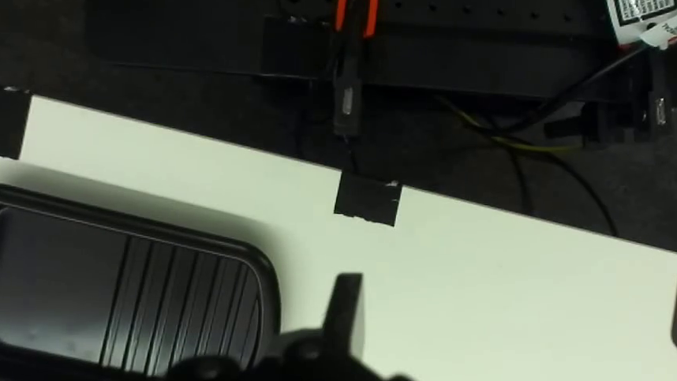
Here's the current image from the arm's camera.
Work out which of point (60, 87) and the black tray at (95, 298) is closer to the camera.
black tray at (95, 298)
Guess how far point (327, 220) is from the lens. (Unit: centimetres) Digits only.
47
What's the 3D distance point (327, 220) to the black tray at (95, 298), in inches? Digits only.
8
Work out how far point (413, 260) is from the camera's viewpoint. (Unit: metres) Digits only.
0.47
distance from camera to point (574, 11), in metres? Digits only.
0.44
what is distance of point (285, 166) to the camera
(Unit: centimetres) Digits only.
47
